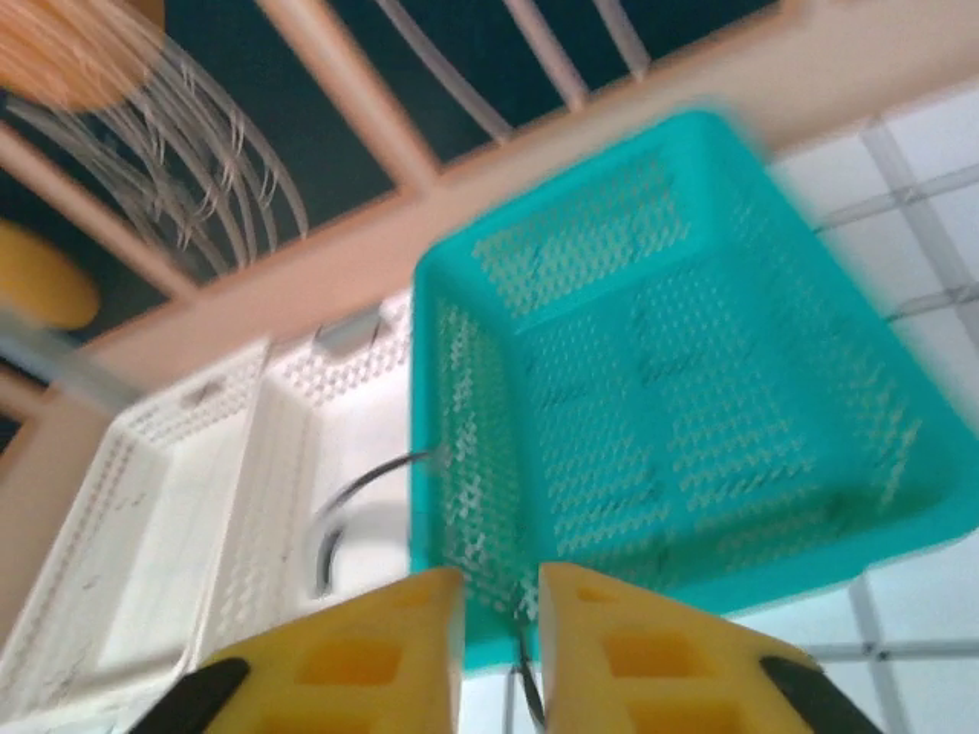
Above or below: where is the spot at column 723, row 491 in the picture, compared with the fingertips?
Above.
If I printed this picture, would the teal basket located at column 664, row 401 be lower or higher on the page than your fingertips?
Higher.
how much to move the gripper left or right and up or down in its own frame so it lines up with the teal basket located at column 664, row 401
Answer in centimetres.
Right: 12.1 cm, down: 13.7 cm.
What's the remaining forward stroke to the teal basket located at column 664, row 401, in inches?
12.1 in.
